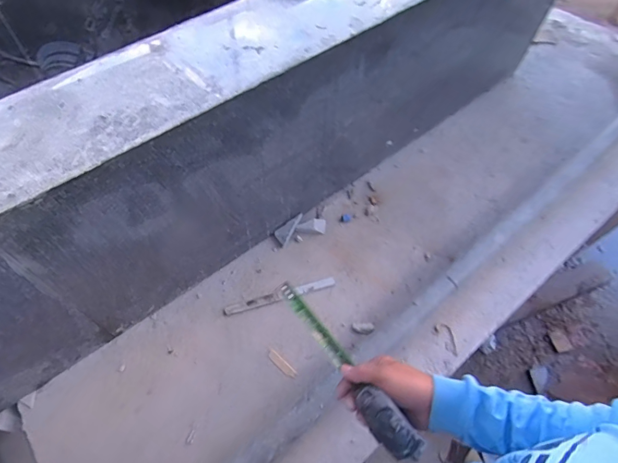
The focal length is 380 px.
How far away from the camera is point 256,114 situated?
1.820ft

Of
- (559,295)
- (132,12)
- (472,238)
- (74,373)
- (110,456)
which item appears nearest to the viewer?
(110,456)

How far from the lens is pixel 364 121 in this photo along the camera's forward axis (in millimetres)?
776

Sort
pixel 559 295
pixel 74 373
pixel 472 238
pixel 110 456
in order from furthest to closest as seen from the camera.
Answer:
1. pixel 559 295
2. pixel 472 238
3. pixel 74 373
4. pixel 110 456

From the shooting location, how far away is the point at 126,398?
0.665 metres

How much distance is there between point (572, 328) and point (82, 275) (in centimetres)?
174.4

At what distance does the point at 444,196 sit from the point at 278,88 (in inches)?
21.44

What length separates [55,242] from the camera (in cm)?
46.7

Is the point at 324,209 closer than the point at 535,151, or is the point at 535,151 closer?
the point at 324,209

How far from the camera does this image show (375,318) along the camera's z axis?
30.65 inches

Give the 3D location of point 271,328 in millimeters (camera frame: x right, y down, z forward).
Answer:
(-77, 194, 750)

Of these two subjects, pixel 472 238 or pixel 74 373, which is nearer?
pixel 74 373

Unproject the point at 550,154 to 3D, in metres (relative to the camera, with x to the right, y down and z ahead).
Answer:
(0.608, -0.197, 1.027)

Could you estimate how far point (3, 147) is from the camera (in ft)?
1.443

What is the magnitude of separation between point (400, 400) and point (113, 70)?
596 millimetres

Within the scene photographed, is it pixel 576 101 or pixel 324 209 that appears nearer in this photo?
pixel 324 209

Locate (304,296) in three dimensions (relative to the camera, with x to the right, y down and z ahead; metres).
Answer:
(-0.013, 0.134, 0.780)

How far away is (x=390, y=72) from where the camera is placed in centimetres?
72.8

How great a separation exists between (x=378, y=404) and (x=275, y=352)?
1.032ft

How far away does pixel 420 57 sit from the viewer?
80.0cm

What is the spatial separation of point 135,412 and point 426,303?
56.6 cm

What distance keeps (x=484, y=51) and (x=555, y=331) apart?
1111mm

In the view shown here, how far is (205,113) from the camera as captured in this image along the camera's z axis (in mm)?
490
